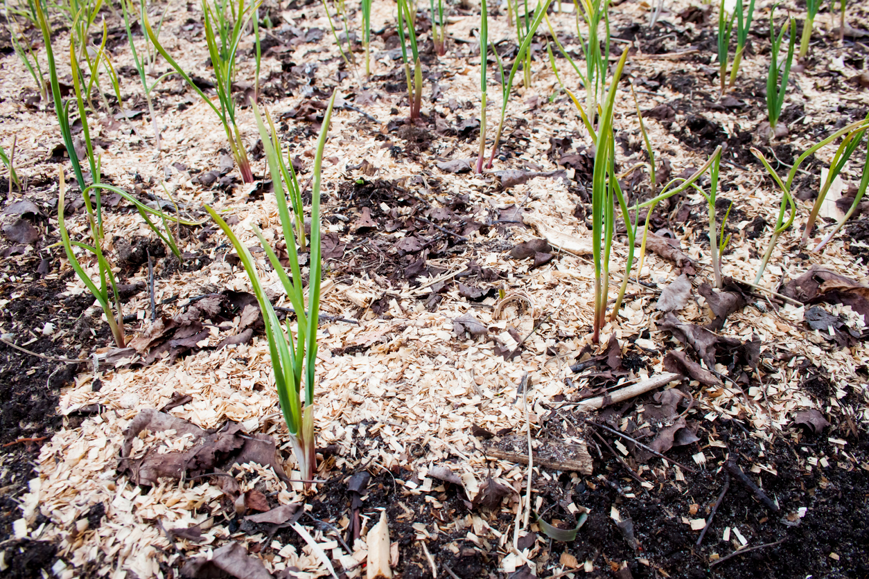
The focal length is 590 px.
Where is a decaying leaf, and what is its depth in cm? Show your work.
Pixel: (195, 456)
Opposite edges: (122, 449), (274, 451)
Apparent size = √((274 - 122)² + (451 - 449)²) = 152 px
Actual size ≈ 10.4 cm
Depth = focal length · actual size / apparent size = 590 · 10.4 / 152 = 40.4 cm
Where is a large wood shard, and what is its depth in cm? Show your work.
Pixel: (629, 391)
Opposite edges: (578, 408), (680, 374)
Apparent size = √((680 - 578)² + (408 - 374)²) = 108 px
Actual size ≈ 8.2 cm
Depth = focal length · actual size / apparent size = 590 · 8.2 / 108 = 44.8 cm
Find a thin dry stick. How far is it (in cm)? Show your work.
Pixel: (530, 471)
Opposite edges: (520, 551), (527, 372)
Apparent size = √((527 - 520)² + (551 - 372)²) = 179 px
Actual size ≈ 11.6 cm
Depth = focal length · actual size / apparent size = 590 · 11.6 / 179 = 38.2 cm
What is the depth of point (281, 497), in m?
0.388
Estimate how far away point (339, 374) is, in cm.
46.5
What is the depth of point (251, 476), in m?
0.397
